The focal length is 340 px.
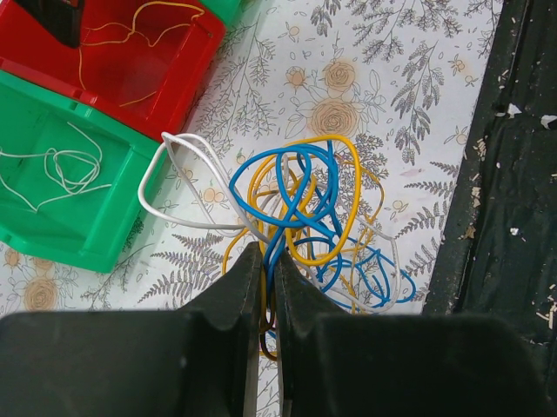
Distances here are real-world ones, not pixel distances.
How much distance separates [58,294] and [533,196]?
1.389ft

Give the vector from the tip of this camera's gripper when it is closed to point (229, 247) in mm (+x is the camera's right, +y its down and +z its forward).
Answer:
(-35, 12, 141)

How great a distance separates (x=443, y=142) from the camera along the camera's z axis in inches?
10.80

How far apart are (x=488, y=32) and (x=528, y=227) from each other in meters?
0.16

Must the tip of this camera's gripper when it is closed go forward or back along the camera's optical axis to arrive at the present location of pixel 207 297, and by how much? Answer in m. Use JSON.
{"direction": "back", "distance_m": 0.062}

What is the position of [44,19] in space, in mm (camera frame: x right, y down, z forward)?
(-174, -148, 259)

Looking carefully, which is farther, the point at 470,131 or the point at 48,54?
the point at 48,54

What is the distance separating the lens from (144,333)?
0.107 feet

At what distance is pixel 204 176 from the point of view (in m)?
0.31

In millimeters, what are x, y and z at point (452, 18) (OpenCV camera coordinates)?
(154, -165, 288)

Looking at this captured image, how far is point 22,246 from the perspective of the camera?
249mm

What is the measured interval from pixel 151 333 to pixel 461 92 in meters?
0.32

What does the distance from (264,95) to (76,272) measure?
0.25 metres

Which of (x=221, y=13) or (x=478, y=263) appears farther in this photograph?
(x=221, y=13)

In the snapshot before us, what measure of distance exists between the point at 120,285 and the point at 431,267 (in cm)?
27.0

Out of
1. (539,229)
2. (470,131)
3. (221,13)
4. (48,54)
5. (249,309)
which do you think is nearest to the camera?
(249,309)

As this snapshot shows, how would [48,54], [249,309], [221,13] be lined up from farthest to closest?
[48,54] → [221,13] → [249,309]

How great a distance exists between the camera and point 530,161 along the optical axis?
0.26 m

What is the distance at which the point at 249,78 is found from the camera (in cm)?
32.0

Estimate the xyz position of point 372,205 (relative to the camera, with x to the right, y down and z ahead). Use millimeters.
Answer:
(82, -5, 279)

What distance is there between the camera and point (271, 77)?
31.5cm

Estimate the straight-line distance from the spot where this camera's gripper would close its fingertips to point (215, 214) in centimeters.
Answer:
16.5

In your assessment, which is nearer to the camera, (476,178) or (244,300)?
(244,300)

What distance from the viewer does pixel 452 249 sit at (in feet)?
0.88

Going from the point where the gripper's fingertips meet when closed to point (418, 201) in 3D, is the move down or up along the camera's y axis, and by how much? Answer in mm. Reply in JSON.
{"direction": "up", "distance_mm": 26}

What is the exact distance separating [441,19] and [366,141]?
0.410ft

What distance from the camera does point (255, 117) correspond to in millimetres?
313
